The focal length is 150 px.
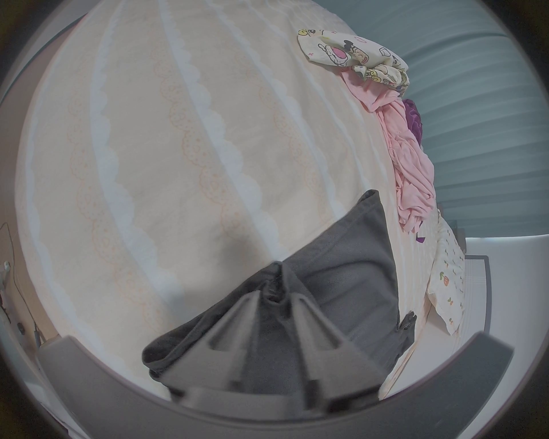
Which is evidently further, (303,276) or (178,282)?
(303,276)

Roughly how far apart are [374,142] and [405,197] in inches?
4.78

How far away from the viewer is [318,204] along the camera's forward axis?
0.430 ft

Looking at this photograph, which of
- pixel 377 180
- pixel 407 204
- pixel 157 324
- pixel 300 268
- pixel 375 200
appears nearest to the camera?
pixel 157 324

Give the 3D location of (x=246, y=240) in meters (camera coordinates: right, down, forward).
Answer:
(-0.019, 0.014, 0.101)

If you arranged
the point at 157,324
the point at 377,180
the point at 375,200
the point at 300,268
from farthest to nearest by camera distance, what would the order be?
the point at 377,180
the point at 375,200
the point at 300,268
the point at 157,324

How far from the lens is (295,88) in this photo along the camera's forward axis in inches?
5.05

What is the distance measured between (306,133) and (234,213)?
0.103 metres

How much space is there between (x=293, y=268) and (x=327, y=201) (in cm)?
7.1

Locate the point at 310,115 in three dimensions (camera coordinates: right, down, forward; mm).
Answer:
(38, -111, 135)

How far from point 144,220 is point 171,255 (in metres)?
0.027

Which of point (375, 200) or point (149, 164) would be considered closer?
point (149, 164)

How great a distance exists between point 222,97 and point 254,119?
3.3 cm

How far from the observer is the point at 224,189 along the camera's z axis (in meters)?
0.095

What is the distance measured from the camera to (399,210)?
231mm

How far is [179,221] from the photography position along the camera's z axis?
3.19 inches

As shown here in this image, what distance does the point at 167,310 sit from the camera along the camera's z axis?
7.2 cm

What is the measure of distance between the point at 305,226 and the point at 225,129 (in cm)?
9.9

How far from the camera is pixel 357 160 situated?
0.554ft

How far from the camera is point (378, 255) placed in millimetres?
164

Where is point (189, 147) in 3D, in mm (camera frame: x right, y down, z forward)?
(-56, -48, 85)

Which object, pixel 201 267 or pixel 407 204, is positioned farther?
pixel 407 204

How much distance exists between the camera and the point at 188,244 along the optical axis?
8.3 cm
